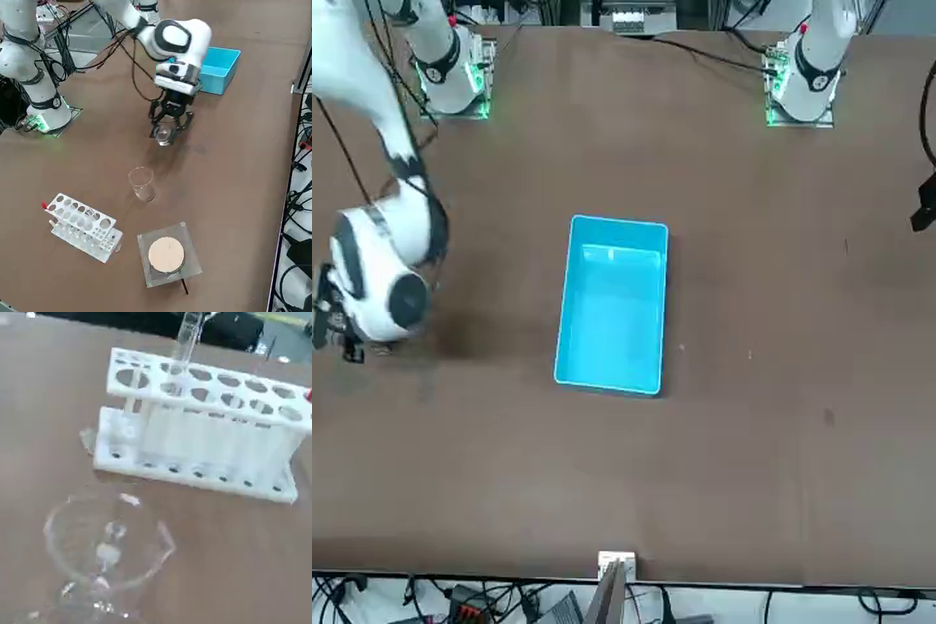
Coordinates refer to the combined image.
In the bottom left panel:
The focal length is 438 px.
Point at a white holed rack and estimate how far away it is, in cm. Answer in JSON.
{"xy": [195, 463], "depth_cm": 47.0}
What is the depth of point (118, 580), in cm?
37.0
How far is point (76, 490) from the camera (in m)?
0.428
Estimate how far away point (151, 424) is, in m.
0.419
